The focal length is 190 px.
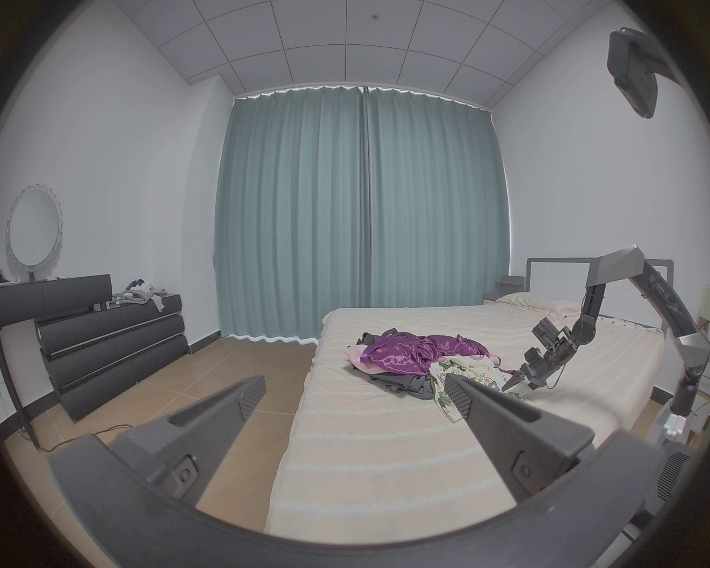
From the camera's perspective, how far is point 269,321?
189.8cm

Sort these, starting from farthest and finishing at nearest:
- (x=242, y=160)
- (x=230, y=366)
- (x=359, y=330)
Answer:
(x=242, y=160)
(x=230, y=366)
(x=359, y=330)

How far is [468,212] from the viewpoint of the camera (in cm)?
180.3

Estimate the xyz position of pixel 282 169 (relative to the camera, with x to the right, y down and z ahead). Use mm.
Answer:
(-725, -1159, 1708)

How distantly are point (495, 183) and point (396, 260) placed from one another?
1.58 m

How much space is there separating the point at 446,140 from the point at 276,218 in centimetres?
204.4

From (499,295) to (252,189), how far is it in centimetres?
288.4

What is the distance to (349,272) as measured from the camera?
5.975ft

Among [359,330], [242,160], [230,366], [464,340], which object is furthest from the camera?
[242,160]

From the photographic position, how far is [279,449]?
25.01 inches

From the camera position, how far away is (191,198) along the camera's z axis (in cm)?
131.8

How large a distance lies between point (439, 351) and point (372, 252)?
1.33 meters

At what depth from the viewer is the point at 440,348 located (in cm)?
58.7

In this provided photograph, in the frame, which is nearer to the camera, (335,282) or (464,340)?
(464,340)

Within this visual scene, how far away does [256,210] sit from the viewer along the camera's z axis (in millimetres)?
1743

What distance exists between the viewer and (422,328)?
991 millimetres

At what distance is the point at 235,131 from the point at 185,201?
3.622ft

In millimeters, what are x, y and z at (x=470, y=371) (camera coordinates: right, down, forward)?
(339, 255, 472)

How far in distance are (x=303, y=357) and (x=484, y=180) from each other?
266.9 cm

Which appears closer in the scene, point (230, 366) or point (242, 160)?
point (230, 366)

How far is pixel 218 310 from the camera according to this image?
1805mm

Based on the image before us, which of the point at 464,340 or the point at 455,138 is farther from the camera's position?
the point at 455,138

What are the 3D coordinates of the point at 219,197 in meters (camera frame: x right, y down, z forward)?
(-1.428, -0.920, 1.684)
